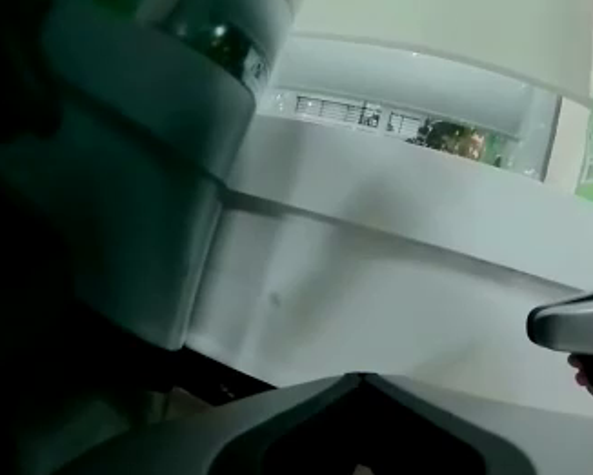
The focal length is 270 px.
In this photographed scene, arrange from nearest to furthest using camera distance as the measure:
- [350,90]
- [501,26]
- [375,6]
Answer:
[501,26]
[375,6]
[350,90]

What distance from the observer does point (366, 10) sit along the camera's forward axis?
389 mm

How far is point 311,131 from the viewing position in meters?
0.28

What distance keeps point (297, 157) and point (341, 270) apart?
5.30 inches

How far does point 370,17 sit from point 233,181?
0.37 meters

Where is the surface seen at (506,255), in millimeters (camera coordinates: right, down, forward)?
(205, 18, 219)

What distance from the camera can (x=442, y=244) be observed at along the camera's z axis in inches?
9.60

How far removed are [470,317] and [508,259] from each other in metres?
0.08

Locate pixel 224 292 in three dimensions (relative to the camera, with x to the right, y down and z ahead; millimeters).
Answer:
(-99, 74, 377)

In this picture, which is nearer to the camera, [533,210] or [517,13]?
[533,210]

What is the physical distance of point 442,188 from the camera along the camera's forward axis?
23.7cm

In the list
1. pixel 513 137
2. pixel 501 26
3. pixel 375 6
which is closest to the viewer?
pixel 501 26

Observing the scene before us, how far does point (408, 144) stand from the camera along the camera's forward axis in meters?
0.24

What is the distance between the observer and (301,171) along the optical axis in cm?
29.1

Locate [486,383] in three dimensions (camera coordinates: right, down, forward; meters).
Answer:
(0.220, 0.178, 0.253)

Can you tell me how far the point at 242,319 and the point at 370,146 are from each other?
0.27 meters

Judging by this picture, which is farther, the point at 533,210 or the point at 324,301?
the point at 324,301

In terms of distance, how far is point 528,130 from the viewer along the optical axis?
465mm

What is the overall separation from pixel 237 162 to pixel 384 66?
56.1cm

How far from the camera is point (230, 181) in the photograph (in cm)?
32.5

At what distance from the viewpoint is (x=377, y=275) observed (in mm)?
293

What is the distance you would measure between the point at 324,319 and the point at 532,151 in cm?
59.6
